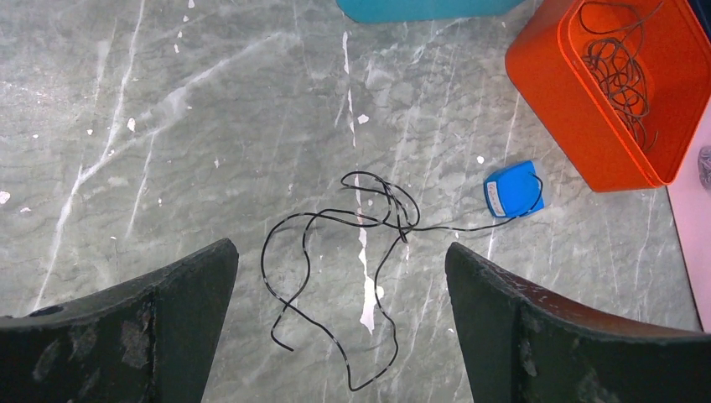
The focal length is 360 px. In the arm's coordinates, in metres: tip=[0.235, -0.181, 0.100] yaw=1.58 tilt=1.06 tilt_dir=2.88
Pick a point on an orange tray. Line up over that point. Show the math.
Orange tray: pixel (552, 77)
Where the gripper would land: (281, 244)
Error right in the picture ≈ 0.212 m
Error up in the picture ≈ 0.141 m
Picture right, in the arm's axes = (cos(yaw), sin(yaw)) = (cos(1.58), sin(1.58)) = (-0.009, 1.000)
Picture up, in the arm's axes = (-sin(yaw), cos(yaw)) = (-1.000, -0.009)
Move = error right * picture right + error up * picture up = 0.212 * (-0.009, 1.000) + 0.141 * (-1.000, -0.009) = (-0.143, 0.211) m
Target = tip + move = (0.235, -0.181) + (-0.143, 0.211) = (0.092, 0.030) m
Distance to move = sqrt((-0.143)^2 + 0.211^2) = 0.255 m
Lined up before the move (within 0.02 m)? 0.255 >= 0.02, so no
